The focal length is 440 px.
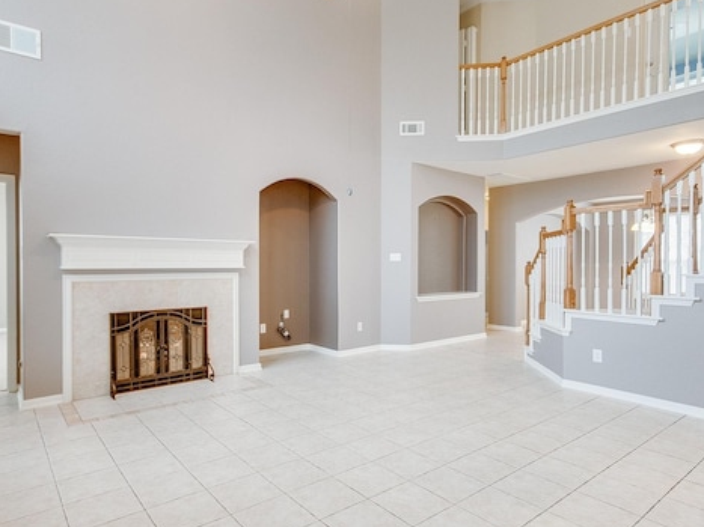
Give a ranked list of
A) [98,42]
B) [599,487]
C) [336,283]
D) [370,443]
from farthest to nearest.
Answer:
[336,283]
[98,42]
[370,443]
[599,487]

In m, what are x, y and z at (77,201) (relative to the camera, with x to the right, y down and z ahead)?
(-2.51, -0.57, 3.96)

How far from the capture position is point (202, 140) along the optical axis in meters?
4.67

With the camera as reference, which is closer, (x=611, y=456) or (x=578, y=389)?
(x=611, y=456)

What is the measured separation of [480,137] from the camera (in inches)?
247

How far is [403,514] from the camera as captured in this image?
85.9 inches

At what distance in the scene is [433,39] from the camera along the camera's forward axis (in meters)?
6.31

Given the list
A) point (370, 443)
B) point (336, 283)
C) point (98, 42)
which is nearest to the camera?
point (370, 443)

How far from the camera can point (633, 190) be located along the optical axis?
6738mm

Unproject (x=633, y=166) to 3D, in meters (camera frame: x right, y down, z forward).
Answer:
(4.32, -1.49, 6.75)

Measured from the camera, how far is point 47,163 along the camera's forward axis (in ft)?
12.5

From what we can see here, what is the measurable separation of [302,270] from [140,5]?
11.9 feet

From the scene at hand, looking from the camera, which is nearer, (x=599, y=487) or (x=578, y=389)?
(x=599, y=487)

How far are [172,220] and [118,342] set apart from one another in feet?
4.30

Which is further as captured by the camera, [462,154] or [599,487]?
[462,154]

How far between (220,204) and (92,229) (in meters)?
1.29

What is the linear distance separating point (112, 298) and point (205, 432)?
178 centimetres

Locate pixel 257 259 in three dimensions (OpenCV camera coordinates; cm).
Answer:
(-112, -4, 511)

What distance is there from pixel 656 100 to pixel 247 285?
197 inches

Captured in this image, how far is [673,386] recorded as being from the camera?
378 cm

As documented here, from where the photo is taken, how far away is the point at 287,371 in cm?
511

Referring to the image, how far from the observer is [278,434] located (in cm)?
322

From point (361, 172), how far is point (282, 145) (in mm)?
1275
